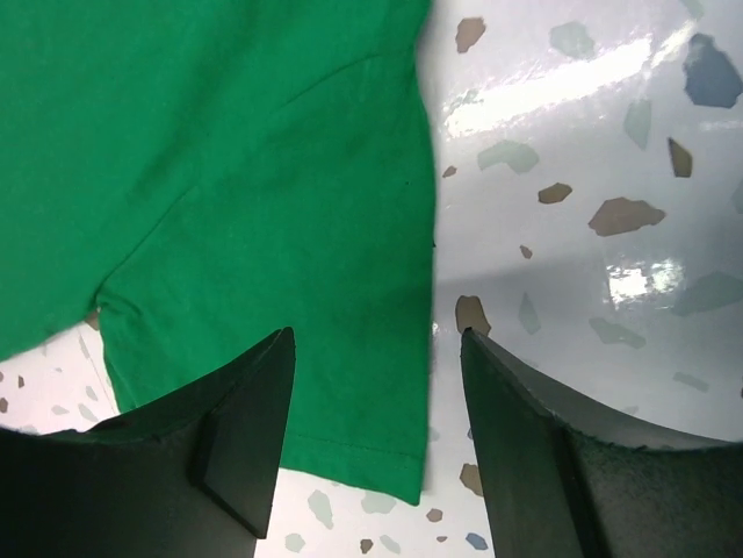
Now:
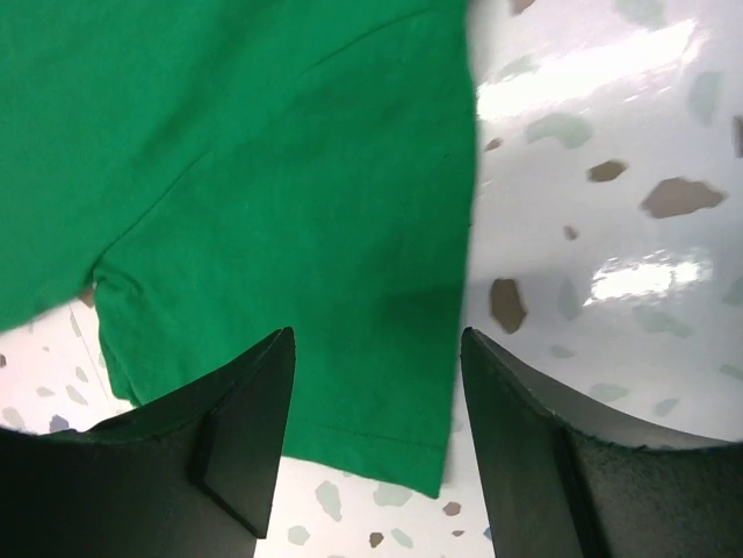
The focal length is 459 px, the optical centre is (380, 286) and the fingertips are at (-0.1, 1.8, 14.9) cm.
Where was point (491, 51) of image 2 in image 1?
[442, 86]
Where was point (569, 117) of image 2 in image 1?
[517, 145]
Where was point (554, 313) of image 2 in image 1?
[517, 327]
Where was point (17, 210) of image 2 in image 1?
[27, 243]
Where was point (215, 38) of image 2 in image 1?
[194, 84]
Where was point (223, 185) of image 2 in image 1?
[208, 216]
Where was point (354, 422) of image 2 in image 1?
[339, 434]
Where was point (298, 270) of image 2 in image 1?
[280, 292]
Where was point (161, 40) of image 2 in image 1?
[148, 86]
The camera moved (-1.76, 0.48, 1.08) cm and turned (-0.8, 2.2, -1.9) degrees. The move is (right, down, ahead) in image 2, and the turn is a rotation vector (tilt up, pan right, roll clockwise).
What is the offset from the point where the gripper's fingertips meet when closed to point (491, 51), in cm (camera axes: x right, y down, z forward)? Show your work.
In image 1: (442, 86)
Lens distortion: small
Without the rotation = (442, 86) rotated by (0.8, -2.2, 1.9) degrees = (431, 81)
Shift in x = 431 - 491 = -60 px
Pixels from centre = 431 - 380 = 51 px
Depth = (focal length * move right - pixels from centre * move ahead) / shift = (459 * (-1.76) - 51 * 1.08) / (-60) = (-807.84 - 55.08) / (-60) = -862.92 / (-60) = 14.4 cm
Right of the camera = (x - centre x) * depth / focal length = (491 - 380) * 14.4 / 459 = 3.5 cm
Down from the camera = (y - centre y) * depth / focal length = (51 - 286) * 14.4 / 459 = -7.4 cm
Offset = (right, down, depth) - fingertips = (3.5, -7.4, 14.4) - (-0.1, 1.8, 14.9) = (3.6, -9.2, -0.5) cm
Would the fingertips close on that exact spot? no
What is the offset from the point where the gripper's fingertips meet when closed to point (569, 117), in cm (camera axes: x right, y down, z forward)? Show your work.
In image 1: (517, 145)
Lens distortion: small
Without the rotation = (517, 145) rotated by (0.8, -2.2, 1.9) degrees = (503, 144)
Shift in x = 503 - 569 = -66 px
Pixels from centre = 503 - 380 = 123 px
Depth = (focal length * move right - pixels from centre * move ahead) / shift = (459 * (-1.76) - 123 * 1.08) / (-66) = (-807.84 - 132.84) / (-66) = -940.68 / (-66) = 14.3 cm
Right of the camera = (x - centre x) * depth / focal length = (569 - 380) * 14.3 / 459 = 5.9 cm
Down from the camera = (y - centre y) * depth / focal length = (117 - 286) * 14.3 / 459 = -5.3 cm
Offset = (right, down, depth) - fingertips = (5.9, -5.3, 14.3) - (-0.1, 1.8, 14.9) = (6.0, -7.1, -0.6) cm
Would the fingertips close on that exact spot? no
